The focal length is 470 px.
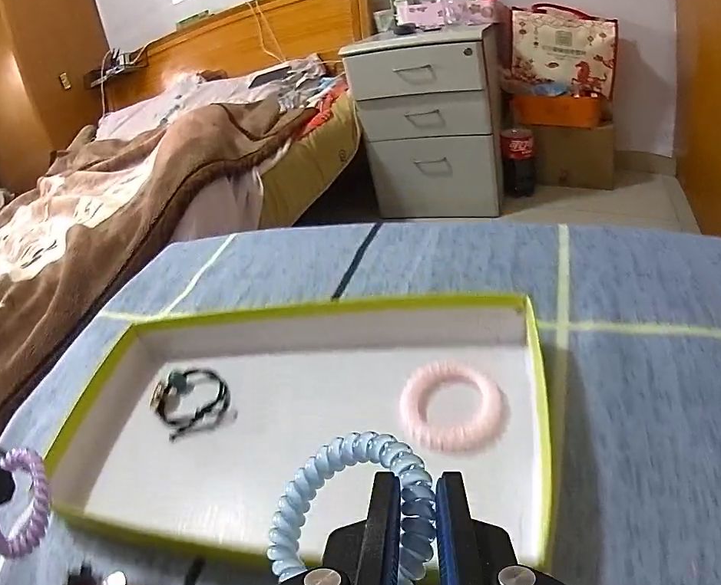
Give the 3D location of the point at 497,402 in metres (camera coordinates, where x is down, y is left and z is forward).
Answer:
(0.053, -0.067, 0.222)

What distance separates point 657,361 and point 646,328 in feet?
0.091

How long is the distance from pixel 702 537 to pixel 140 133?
198.9cm

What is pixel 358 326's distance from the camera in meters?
0.280

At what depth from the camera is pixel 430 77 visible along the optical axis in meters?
1.188

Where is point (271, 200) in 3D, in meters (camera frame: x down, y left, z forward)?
(-0.213, 0.204, 1.058)

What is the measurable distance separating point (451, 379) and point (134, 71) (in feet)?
7.763

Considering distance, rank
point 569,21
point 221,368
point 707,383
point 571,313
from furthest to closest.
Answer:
point 569,21, point 221,368, point 571,313, point 707,383

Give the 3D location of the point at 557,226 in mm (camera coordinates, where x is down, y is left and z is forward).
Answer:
(-56, -152, 347)

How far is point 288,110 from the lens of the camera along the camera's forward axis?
1352mm

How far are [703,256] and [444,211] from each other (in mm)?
1186

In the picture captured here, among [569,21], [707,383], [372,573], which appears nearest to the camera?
[372,573]

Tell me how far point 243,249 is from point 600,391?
33.3 cm

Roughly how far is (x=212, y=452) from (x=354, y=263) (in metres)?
0.182

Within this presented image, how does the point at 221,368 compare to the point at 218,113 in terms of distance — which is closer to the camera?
the point at 221,368

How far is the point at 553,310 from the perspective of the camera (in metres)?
0.275

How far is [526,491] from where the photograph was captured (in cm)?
18.4

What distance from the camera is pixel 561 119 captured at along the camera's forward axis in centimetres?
134.3

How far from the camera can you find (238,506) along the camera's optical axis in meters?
0.213

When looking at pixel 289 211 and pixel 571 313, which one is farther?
pixel 289 211

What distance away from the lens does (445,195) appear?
140.9cm

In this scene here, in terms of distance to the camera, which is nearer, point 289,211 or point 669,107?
point 289,211

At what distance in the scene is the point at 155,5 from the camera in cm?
180.4
